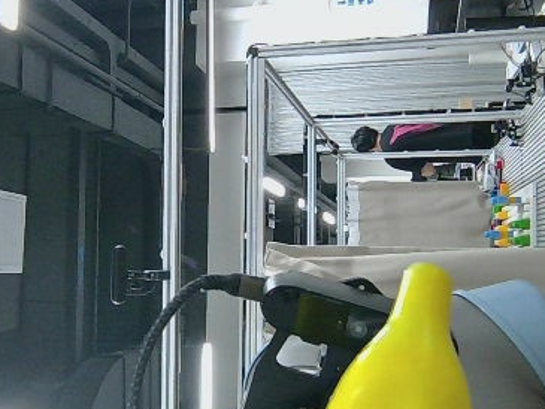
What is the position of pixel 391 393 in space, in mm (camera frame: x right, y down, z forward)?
(30, 48, 175)

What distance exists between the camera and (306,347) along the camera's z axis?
1.112 feet

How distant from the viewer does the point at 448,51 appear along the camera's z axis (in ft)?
7.943

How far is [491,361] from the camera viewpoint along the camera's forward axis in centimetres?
38.6

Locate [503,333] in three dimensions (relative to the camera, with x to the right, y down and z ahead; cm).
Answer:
(13.0, 7.3, 39.5)

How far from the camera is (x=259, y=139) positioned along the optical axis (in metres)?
2.184

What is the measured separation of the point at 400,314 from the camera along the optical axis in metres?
0.196

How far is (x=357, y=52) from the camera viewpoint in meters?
2.281

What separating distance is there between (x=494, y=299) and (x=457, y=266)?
1.476 meters

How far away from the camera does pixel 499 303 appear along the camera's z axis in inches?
16.10

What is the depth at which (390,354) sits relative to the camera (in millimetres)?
184

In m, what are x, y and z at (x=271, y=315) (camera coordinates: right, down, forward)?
(-0.001, 0.053, 0.328)

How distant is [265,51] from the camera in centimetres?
214.1
